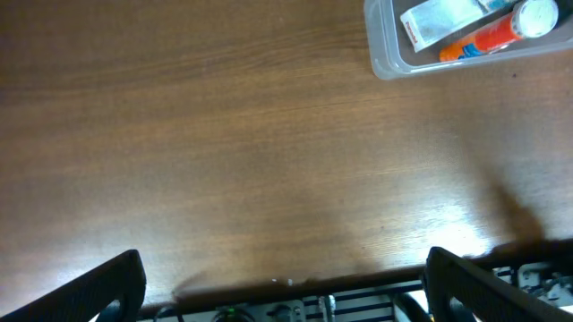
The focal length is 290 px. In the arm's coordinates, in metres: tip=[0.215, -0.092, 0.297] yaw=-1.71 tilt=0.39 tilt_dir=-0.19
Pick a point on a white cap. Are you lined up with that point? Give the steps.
White cap: at (535, 16)
Where the gripper would land: (281, 170)
Error right in the picture ≈ 0.225 m
Error up in the picture ≈ 0.154 m
Picture right, in the arm's axes = (cos(yaw), sin(yaw)) = (cos(-1.71), sin(-1.71)) = (-0.139, -0.990)
Picture up, in the arm's axes = (-sin(yaw), cos(yaw)) = (0.990, -0.139)
Move = error right · picture right + error up · picture up = 0.225 · (-0.139, -0.990) + 0.154 · (0.990, -0.139) = (0.121, -0.244) m
New position = tip + move = (0.215, -0.092) + (0.121, -0.244) = (0.336, -0.336) m
Distance to move = √(0.121² + (-0.244)²) = 0.272 m
Lined up (within 0.02 m)? 0.272 ≥ 0.02, so no
